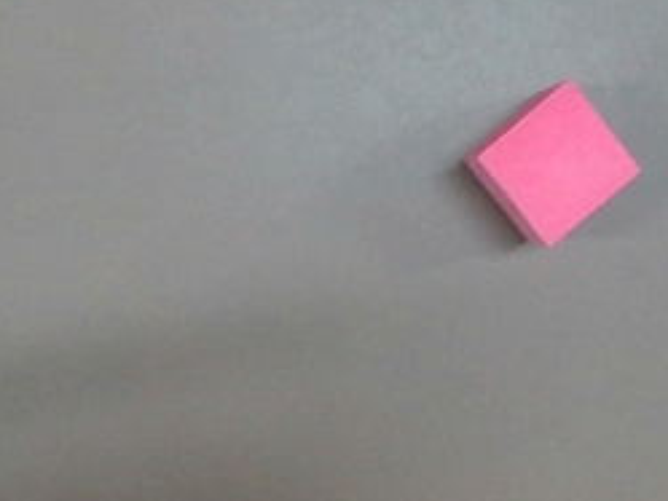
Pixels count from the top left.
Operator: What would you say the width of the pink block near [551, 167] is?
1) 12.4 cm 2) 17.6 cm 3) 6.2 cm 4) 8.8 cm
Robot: 3) 6.2 cm
